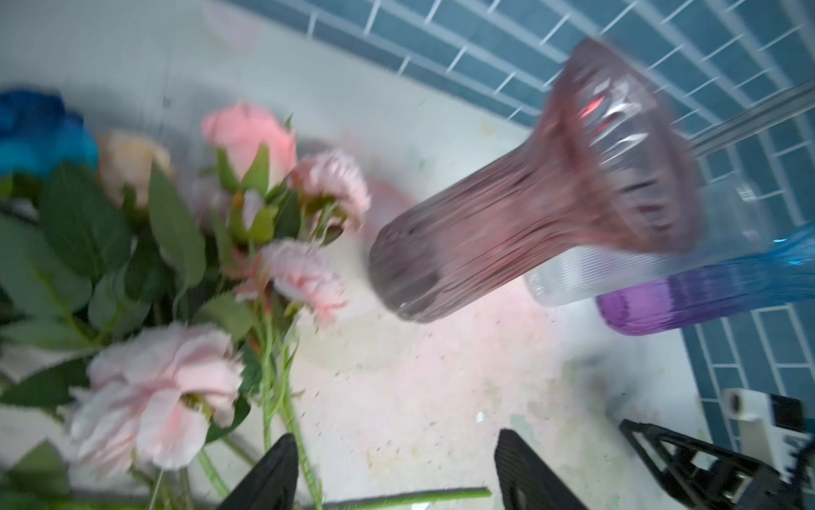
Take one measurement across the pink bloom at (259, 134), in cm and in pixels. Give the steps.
True span: about 4.6 cm
Edges: (229, 160), (277, 121)
Apparent span = sqrt((277 - 229)^2 + (160 - 121)^2) = 62 px
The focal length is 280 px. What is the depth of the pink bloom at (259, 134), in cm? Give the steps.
Depth = focal length * true span / apparent span = 280 * 4.6 / 62 = 20.8 cm
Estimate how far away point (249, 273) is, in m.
0.191
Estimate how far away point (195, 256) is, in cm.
17.8
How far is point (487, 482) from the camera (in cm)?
30.5
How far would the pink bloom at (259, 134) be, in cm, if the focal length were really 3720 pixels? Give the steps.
Depth = focal length * true span / apparent span = 3720 * 4.6 / 62 = 276.0 cm
